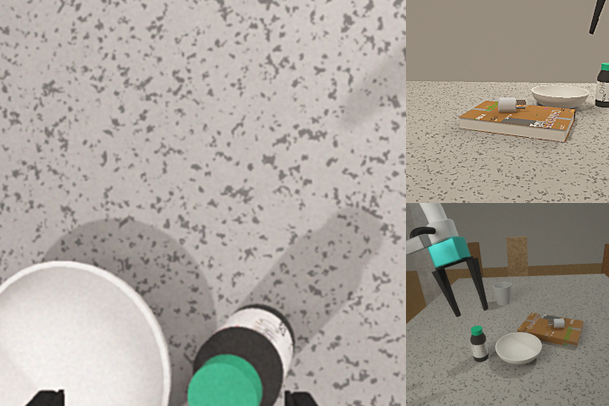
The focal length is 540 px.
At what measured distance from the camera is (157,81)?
1.098ft

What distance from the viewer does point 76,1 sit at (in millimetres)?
349

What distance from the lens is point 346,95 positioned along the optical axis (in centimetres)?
30.6

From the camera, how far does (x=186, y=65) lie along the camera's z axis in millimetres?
330

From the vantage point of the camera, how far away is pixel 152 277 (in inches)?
13.26

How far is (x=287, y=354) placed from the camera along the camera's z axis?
0.276 metres

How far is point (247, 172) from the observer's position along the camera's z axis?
0.321 m

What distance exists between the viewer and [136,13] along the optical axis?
0.338 m
